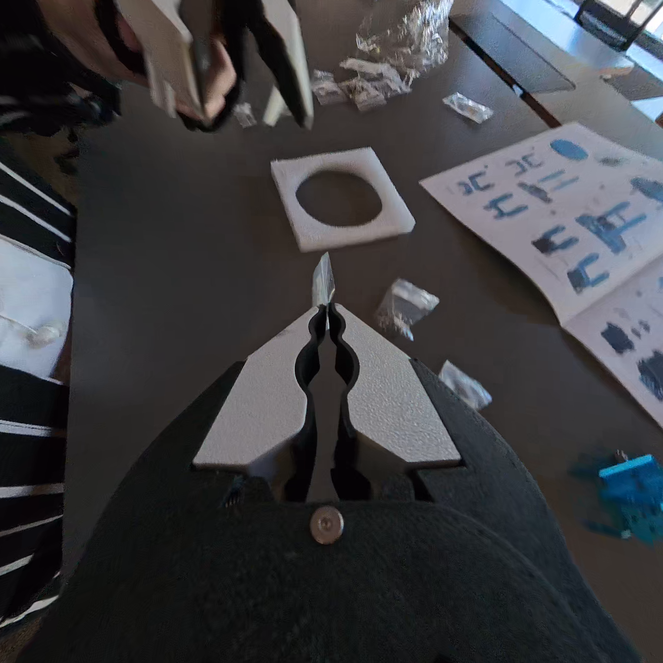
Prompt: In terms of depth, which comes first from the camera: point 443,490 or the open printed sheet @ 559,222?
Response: point 443,490

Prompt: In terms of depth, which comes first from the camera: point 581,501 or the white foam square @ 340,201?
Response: point 581,501

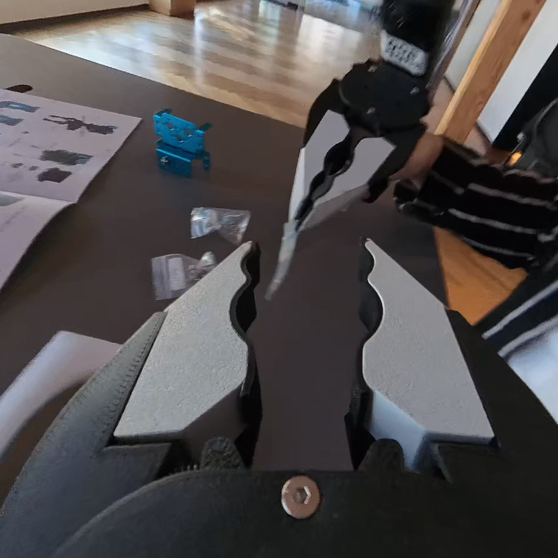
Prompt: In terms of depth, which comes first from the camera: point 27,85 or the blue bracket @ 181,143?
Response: the blue bracket @ 181,143

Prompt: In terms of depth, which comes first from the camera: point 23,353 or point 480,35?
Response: point 23,353

